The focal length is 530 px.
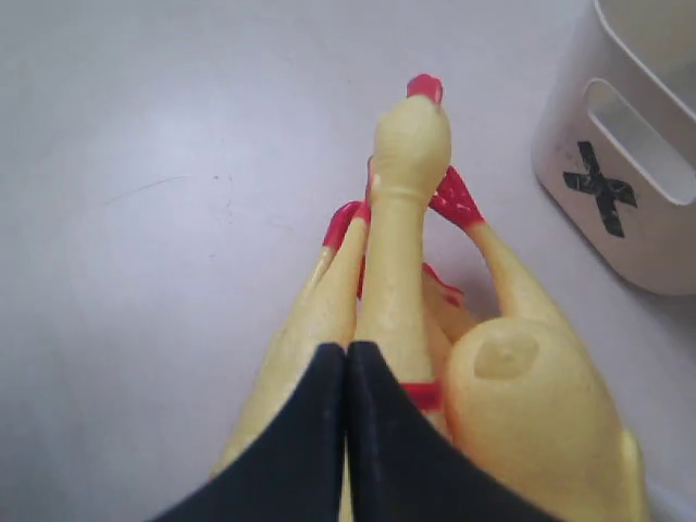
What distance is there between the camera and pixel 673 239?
0.297 metres

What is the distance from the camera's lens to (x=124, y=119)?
42.9 centimetres

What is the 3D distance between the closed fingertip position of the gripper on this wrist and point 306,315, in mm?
150

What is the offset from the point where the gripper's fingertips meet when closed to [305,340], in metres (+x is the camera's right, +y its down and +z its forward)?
(-0.019, 0.017, 0.135)

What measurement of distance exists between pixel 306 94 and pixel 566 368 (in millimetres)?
300

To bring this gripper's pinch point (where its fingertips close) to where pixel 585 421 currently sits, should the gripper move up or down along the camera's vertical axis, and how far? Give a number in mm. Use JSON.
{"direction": "down", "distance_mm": 44}

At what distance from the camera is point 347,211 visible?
14.02 inches

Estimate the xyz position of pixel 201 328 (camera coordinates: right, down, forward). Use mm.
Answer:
(-94, 59, 348)

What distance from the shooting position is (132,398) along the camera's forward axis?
12.95 inches

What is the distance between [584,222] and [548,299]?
0.107 meters

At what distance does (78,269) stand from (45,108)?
0.504 feet

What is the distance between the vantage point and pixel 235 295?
0.359m

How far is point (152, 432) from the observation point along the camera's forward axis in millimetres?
320

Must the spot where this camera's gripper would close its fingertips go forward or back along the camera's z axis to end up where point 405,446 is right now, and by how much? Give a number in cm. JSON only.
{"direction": "back", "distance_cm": 4.4}

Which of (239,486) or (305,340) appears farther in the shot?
(305,340)

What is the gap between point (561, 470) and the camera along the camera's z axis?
0.724 ft

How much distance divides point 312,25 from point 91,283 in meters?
0.282

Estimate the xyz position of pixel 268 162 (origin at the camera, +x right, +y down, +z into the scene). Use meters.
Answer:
(-0.060, -0.058, 0.408)

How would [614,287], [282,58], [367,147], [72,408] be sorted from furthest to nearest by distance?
1. [282,58]
2. [367,147]
3. [614,287]
4. [72,408]

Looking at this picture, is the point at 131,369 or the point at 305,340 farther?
the point at 131,369

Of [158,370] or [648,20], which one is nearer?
[158,370]

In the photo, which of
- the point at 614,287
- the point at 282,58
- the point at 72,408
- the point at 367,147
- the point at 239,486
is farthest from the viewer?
the point at 282,58

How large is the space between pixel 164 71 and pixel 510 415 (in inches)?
15.03

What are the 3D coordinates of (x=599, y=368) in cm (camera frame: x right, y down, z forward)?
(15.7, 8.0, 33.4)

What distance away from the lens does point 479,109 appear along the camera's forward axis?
428mm

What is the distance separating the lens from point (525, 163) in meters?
0.404

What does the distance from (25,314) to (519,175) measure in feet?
1.165
